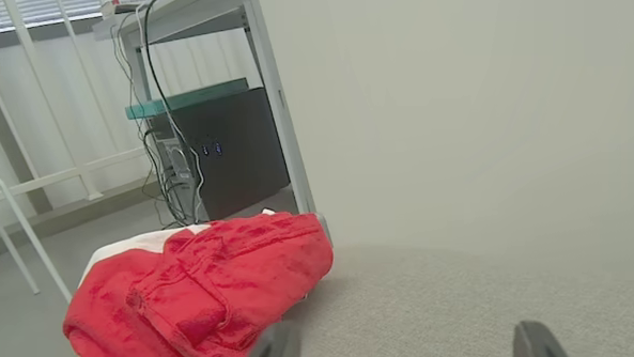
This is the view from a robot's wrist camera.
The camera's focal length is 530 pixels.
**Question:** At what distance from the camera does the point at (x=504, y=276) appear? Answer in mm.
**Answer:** 423 millimetres.

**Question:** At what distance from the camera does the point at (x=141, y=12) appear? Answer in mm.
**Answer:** 1668 millimetres.

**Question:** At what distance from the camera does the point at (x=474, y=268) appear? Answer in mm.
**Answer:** 456 millimetres.

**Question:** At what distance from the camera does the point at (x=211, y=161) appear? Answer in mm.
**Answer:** 2240 millimetres.

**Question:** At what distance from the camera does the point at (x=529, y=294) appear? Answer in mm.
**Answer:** 377 millimetres.

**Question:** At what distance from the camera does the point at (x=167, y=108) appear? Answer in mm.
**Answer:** 2056 millimetres.

